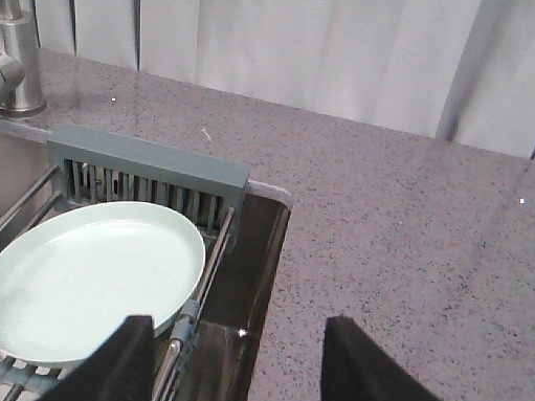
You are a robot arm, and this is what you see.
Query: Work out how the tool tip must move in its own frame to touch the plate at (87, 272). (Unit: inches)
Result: 5.0 inches to the left, 5.0 inches down, 11.9 inches forward
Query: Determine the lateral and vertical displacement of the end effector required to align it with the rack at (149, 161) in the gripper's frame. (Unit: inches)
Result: 3.2 inches to the left, 1.9 inches down
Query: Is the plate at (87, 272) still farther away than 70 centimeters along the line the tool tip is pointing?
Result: No
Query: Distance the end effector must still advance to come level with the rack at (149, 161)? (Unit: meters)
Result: 0.379 meters
